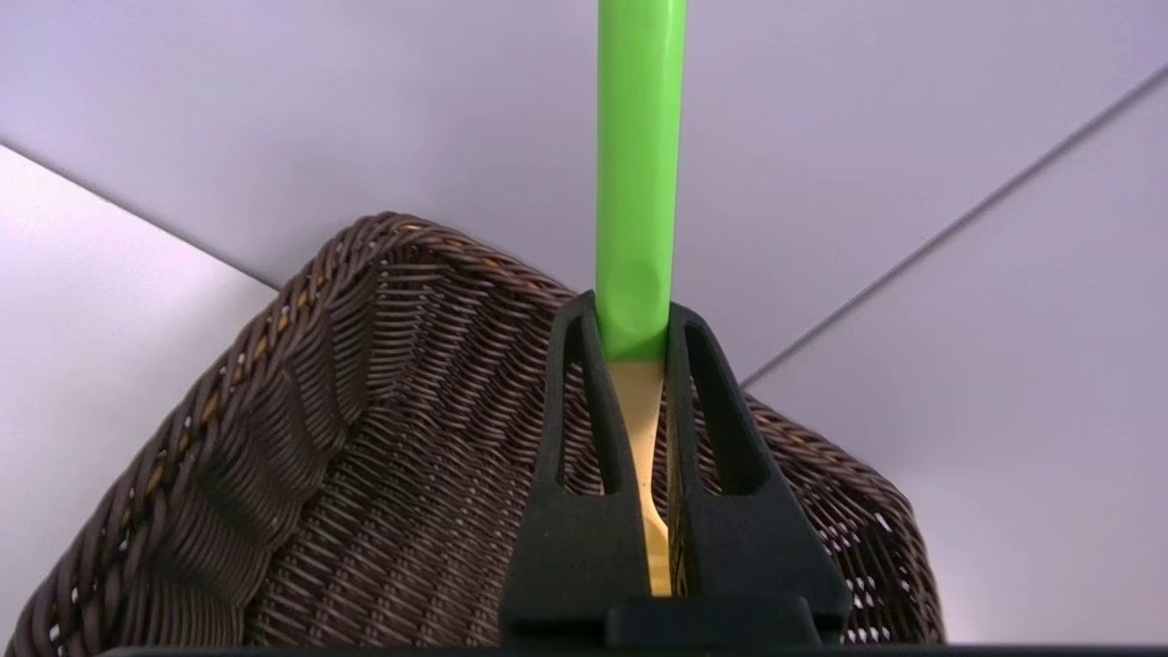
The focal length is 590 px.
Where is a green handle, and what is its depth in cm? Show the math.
Pixel: (630, 240)
Edge pixels: (598, 179), (675, 181)
Apparent span = sqrt((675 - 598)^2 + (181 - 179)^2) = 77 px
Real span ≈ 1.4 cm
Depth = focal length * real span / apparent span = 590 * 1.4 / 77 = 10.7 cm
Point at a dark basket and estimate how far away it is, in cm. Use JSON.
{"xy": [302, 523], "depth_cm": 24.3}
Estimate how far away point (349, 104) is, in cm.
22.6
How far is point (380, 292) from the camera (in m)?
0.238
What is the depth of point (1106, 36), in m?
0.155
